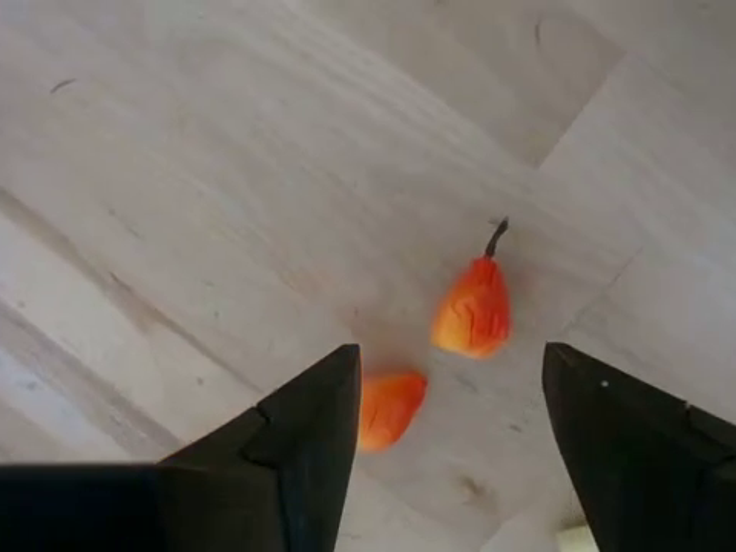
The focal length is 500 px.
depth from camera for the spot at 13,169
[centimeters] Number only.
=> 23.8
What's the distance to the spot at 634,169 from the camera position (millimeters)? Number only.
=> 171
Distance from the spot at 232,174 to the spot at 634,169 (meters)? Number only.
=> 0.156
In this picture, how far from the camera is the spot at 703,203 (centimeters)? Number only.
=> 16.6
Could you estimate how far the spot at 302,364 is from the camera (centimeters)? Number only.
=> 21.9
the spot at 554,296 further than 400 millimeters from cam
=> No
